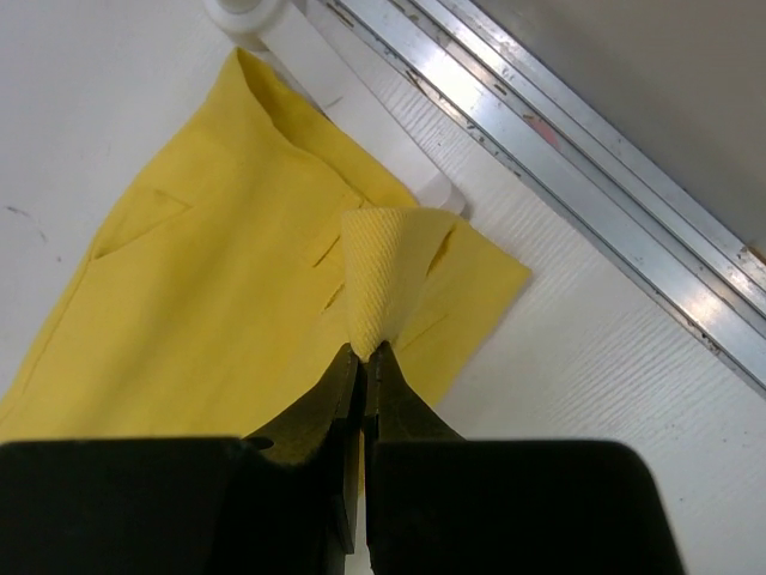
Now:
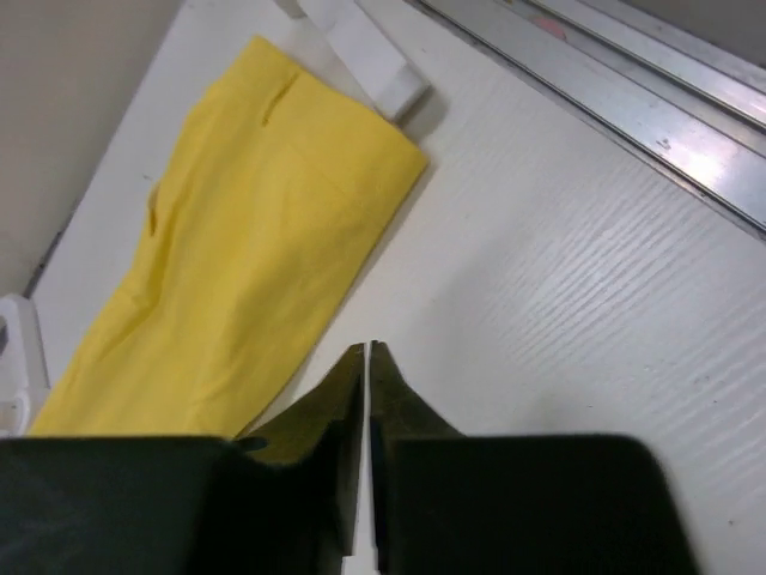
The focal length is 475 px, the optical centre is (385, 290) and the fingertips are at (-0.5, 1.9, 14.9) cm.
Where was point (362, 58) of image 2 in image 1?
[387, 150]
